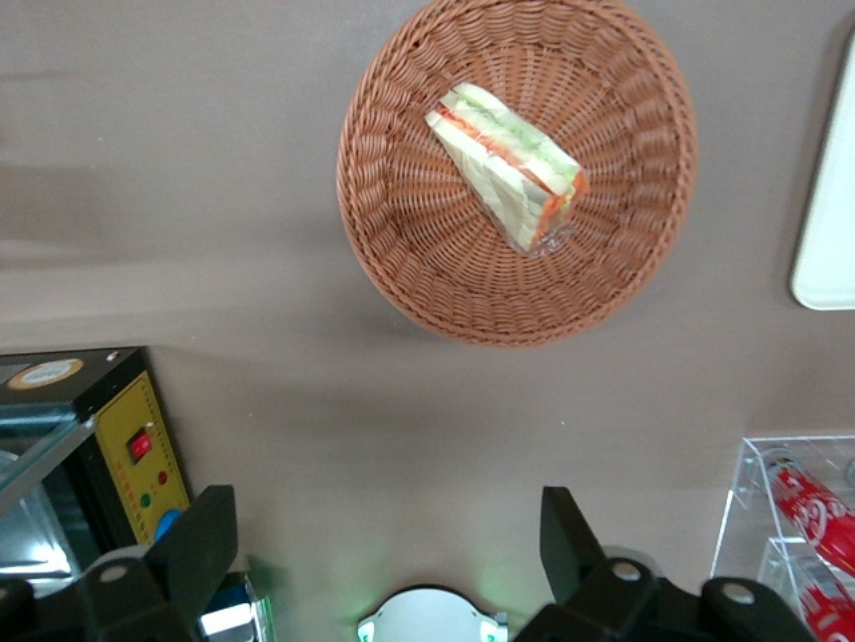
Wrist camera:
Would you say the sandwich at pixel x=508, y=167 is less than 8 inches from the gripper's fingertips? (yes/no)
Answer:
no
